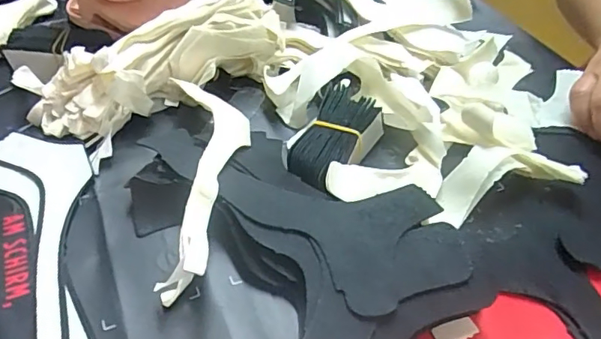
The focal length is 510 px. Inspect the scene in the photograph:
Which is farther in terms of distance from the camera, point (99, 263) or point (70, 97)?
point (70, 97)

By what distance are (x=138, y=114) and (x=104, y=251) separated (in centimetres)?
11.3

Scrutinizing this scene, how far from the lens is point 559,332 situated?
0.899 feet

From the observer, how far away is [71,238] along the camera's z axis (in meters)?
0.31

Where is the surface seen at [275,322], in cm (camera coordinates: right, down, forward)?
(-1.4, 8.2, 27.7)

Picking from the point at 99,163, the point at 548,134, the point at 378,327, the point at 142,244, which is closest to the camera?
the point at 378,327

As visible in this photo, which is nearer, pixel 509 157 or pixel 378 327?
pixel 378 327

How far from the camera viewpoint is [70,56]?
345 millimetres

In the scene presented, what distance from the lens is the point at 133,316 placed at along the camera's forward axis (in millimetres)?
277

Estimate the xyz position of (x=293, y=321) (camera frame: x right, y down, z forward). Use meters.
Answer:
(-0.004, 0.082, 0.276)

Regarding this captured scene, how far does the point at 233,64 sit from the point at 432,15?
16.1 cm

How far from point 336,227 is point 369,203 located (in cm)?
2.6

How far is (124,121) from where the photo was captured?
1.216 feet

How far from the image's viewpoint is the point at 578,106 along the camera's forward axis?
0.38 meters

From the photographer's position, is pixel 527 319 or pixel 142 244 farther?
pixel 142 244

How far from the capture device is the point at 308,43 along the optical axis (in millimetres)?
436

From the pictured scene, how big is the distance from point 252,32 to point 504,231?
22.2 cm

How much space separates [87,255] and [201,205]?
0.255ft

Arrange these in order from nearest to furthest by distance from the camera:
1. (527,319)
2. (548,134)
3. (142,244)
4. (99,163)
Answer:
(527,319) → (142,244) → (99,163) → (548,134)

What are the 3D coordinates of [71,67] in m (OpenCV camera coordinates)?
(-0.155, -0.069, 0.347)

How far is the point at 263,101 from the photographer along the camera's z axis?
0.40 metres

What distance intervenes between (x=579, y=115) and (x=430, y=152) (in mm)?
124

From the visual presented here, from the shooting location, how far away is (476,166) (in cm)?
31.7
